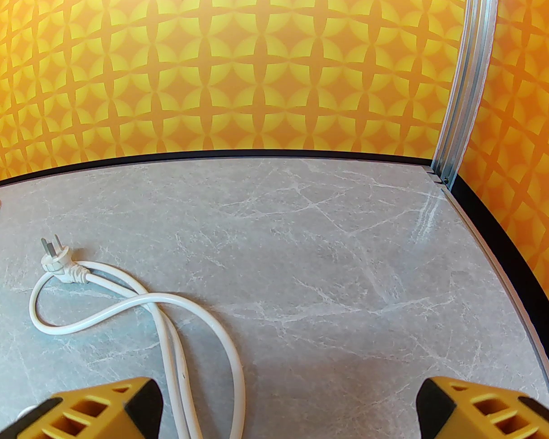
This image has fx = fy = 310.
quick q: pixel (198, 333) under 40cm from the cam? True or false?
true
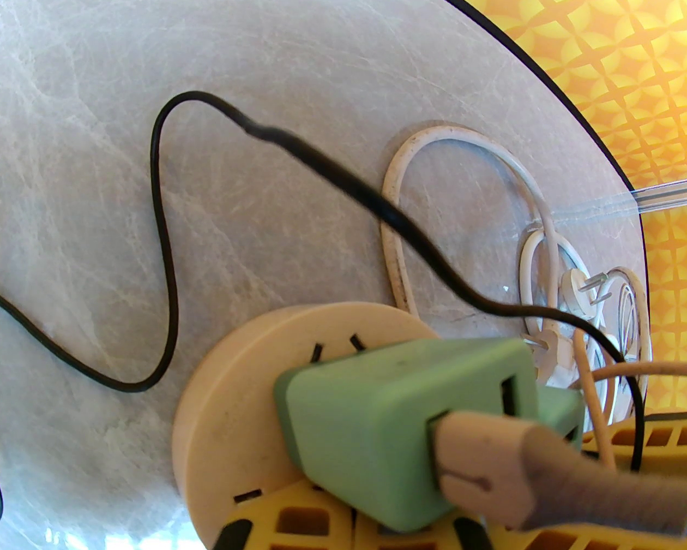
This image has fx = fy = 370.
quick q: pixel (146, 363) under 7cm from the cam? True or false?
false
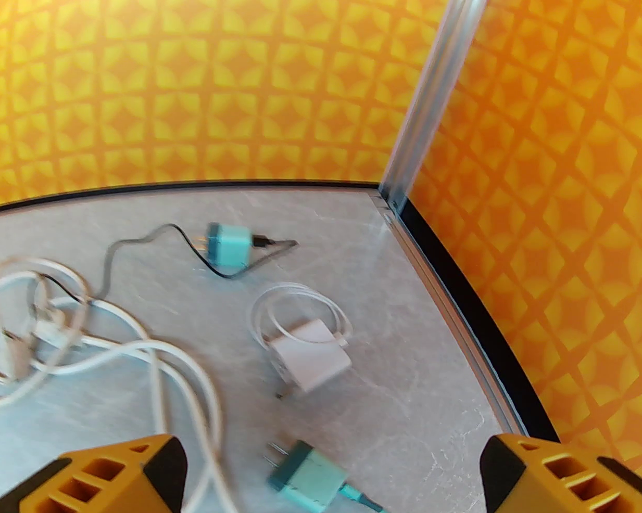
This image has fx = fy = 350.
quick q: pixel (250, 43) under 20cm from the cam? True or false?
false
